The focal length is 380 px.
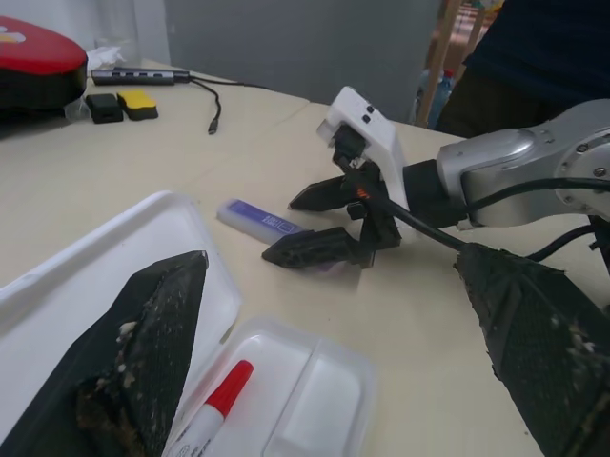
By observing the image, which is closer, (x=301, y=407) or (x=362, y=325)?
(x=301, y=407)

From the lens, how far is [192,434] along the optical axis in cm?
18.0

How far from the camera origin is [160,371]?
0.070m

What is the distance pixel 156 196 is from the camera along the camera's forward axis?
7.48 inches

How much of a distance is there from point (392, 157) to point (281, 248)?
102mm

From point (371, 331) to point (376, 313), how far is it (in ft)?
0.055

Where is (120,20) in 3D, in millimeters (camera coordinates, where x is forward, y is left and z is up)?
(603, 299, 341)

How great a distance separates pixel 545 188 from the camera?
0.708 ft

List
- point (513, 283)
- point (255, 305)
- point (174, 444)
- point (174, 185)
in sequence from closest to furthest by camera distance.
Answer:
point (513, 283)
point (174, 444)
point (255, 305)
point (174, 185)

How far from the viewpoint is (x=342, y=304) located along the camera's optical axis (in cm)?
26.2

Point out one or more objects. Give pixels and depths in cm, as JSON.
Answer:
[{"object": "red marker", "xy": [218, 405], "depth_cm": 19.1}]

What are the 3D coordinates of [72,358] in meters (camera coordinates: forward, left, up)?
(0.060, 0.038, -0.021)

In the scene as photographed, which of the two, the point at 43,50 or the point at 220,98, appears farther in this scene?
the point at 220,98

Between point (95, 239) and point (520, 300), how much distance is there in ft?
0.510

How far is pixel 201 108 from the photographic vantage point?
1.740 ft

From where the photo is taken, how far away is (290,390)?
0.679 ft

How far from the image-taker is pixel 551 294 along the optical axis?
7.0 centimetres

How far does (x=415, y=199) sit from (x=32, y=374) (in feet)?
0.715
